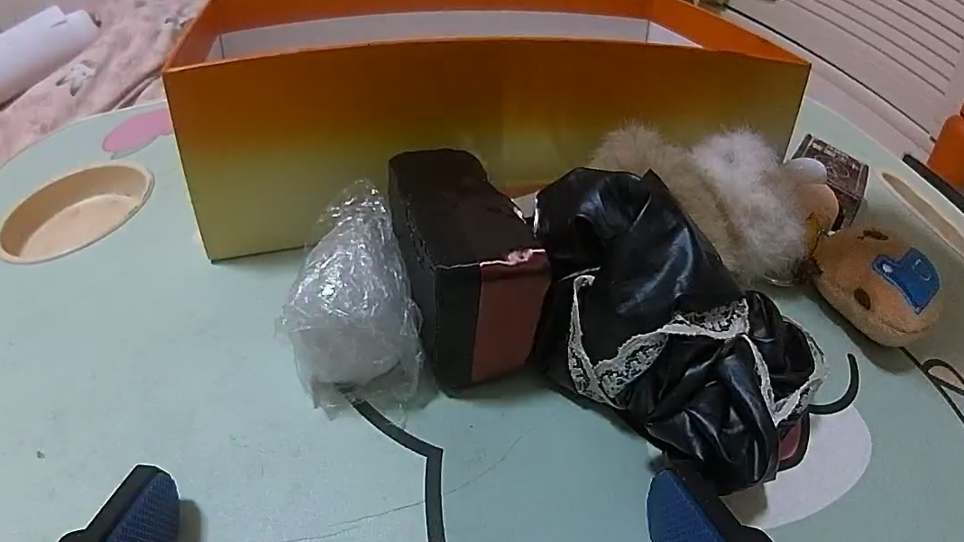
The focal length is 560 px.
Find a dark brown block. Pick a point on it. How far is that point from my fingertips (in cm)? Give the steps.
Where the fingertips would meet: at (415, 444), depth ≈ 13.1 cm
Dark brown block: at (468, 275), depth ≈ 11.6 cm
Ahead = object depth − fingertip depth = 11.6 − 13.1 = -1.5 cm
Right of the fingertips ≈ 1.1 cm
Down from the fingertips ≈ -4.0 cm
Straight-line distance = √(ahead² + right² + down²) = √((-1.5)² + 1.1² + (-4.0)²) = 4.4 cm
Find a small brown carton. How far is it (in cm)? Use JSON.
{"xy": [834, 168], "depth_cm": 20.5}
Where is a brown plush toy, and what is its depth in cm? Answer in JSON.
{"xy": [883, 285], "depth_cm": 13.7}
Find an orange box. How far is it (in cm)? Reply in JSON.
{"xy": [488, 121], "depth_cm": 16.2}
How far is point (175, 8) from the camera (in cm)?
86.1
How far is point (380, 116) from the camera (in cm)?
15.4
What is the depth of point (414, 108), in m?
0.154
